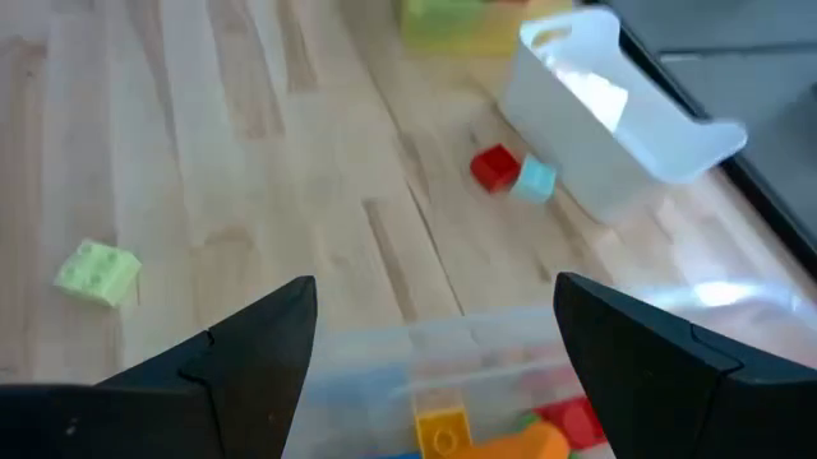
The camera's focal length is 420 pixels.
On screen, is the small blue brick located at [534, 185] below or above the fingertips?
above

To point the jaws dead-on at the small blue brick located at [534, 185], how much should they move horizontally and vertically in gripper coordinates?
right: 4.0 inches and down: 1.5 inches

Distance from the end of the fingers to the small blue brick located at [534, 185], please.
approximately 11.1 inches

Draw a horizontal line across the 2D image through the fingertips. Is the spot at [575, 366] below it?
yes

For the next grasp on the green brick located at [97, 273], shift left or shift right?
left

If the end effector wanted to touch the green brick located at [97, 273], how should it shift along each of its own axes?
left: 7.9 inches, down: 2.3 inches and forward: 5.2 inches

